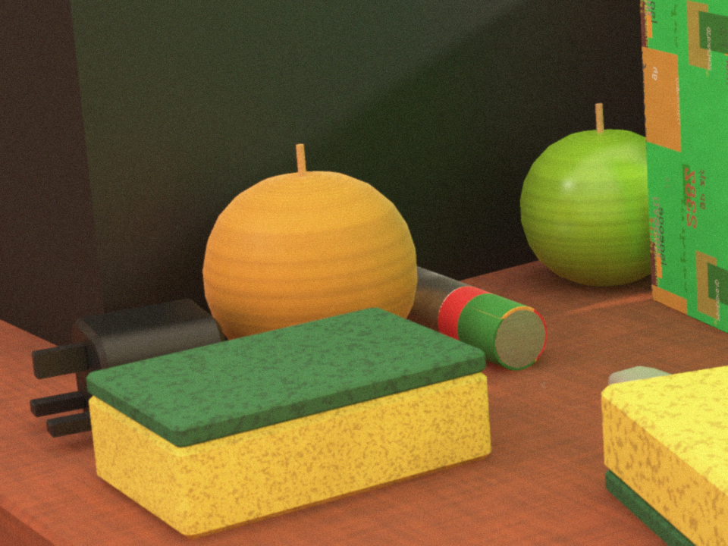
### Find the depth of the sponge located at (288,418). Roughly is fine.
582 mm

### The battery located at (479,320) is how far from the camera? Roughly is fine.
696 mm

### which is deeper the point at (186,257) or the point at (556,466)
The point at (186,257)

### How far does the point at (355,77) lie from the point of view of this shot? Roughly is fine.
762 mm

### What's the 3D distance the battery located at (479,320) to the point at (355,77)? Roughly is fine.
114 mm

### What distance is there between the sponge located at (288,418) and the point at (441,31)? Roughly is fine.
239 mm

